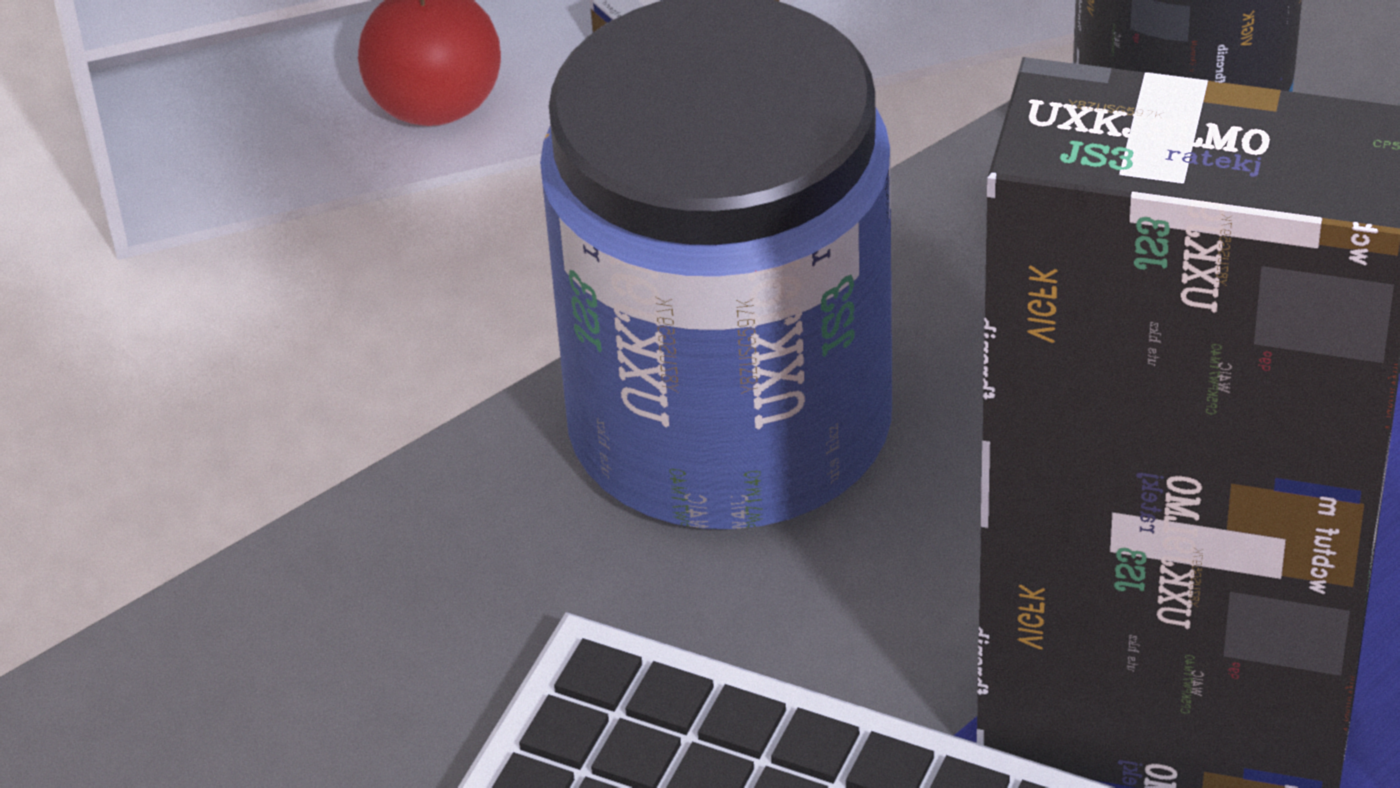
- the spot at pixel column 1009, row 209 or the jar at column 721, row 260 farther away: jar at column 721, row 260
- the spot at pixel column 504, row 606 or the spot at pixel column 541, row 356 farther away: spot at pixel column 541, row 356
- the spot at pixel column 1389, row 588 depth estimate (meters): 0.88
